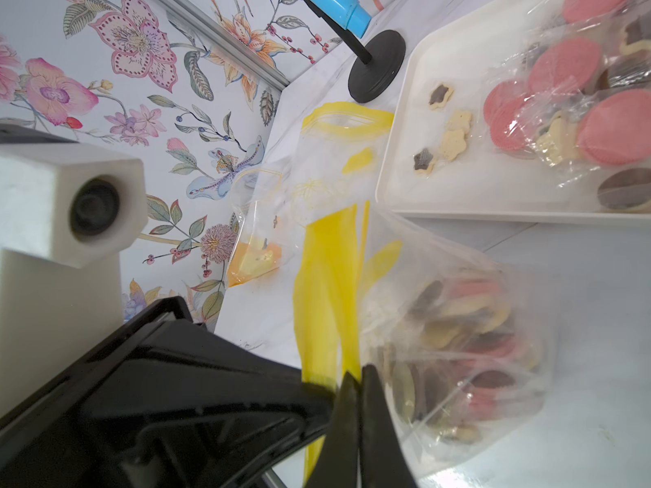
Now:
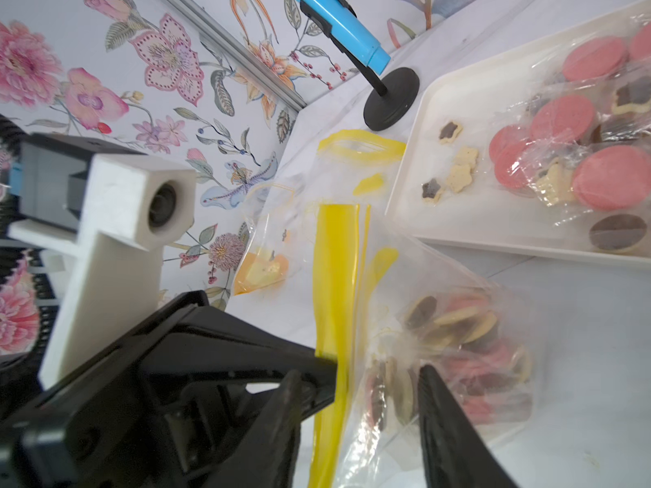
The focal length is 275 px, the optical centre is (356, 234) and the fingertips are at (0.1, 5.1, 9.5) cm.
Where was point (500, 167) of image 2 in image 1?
[496, 128]
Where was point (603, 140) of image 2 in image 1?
[611, 86]
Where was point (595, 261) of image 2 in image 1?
[605, 222]
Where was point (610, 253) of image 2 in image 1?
[622, 212]
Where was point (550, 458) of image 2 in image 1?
[564, 438]
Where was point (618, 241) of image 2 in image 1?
[631, 199]
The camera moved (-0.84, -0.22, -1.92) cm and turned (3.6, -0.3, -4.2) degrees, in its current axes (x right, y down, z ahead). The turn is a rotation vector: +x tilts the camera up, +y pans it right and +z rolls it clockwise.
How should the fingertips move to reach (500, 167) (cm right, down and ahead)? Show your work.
Same point in image 1: (496, 128)
Lens distortion: small, but non-square pixels can throw off triangulation
Estimated depth ≈ 27.2 cm
Right of the camera ≈ 14.3 cm
Down from the camera ≈ -6.2 cm
From the fingertips = (right, down, depth) − fingertips = (14.3, -6.2, 27.2) − (0.1, 5.1, 9.5) = (14.2, -11.3, 17.7) cm
Would closing now pinch that exact spot? no
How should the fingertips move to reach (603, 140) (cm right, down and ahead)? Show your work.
Same point in image 1: (611, 86)
Lens distortion: small, but non-square pixels can throw off triangulation
Estimated depth ≈ 20.8 cm
Right of the camera ≈ 18.8 cm
Down from the camera ≈ -6.6 cm
From the fingertips = (right, down, depth) − fingertips = (18.8, -6.6, 20.8) − (0.1, 5.1, 9.5) = (18.7, -11.7, 11.3) cm
Would closing now pinch that exact spot? no
